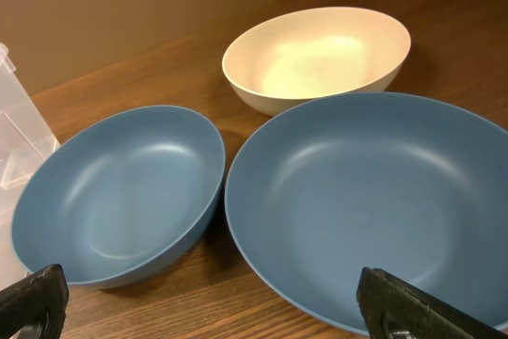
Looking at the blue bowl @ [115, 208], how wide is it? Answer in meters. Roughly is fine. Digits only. 0.19
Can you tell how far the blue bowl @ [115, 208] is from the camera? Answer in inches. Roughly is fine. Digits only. 12
